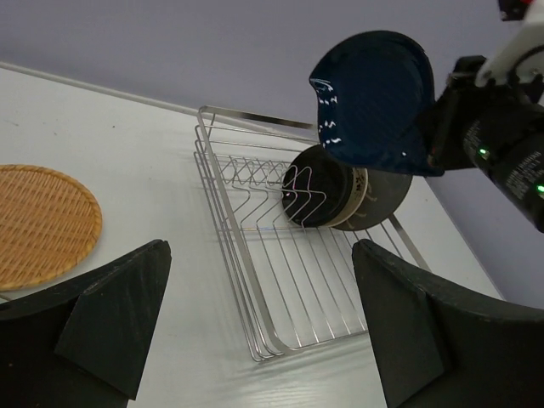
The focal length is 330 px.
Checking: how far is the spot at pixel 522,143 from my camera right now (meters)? 0.230 meters
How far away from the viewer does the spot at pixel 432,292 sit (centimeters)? 8.5 centimeters
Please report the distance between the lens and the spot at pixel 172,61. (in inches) 24.9 inches
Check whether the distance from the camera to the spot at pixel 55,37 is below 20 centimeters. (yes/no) no
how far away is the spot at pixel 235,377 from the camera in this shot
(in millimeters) 398 millimeters
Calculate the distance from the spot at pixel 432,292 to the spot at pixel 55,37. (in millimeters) 701 millimeters
